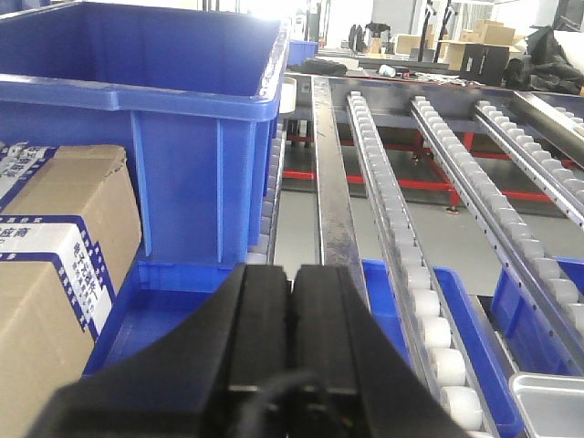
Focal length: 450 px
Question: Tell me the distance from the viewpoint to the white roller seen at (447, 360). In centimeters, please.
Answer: 36.7

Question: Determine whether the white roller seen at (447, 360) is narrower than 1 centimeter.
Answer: no

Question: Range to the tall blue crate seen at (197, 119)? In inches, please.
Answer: 13.3

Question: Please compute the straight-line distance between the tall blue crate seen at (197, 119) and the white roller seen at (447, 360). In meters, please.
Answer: 0.276

